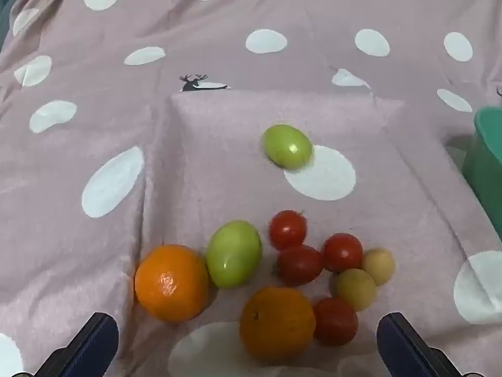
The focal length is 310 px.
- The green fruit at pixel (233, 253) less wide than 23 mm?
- No
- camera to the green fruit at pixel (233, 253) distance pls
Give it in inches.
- 7.5 in
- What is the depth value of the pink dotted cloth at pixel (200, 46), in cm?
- 45.6 cm
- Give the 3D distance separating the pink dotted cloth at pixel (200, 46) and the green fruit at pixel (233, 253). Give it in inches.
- 16.5 in
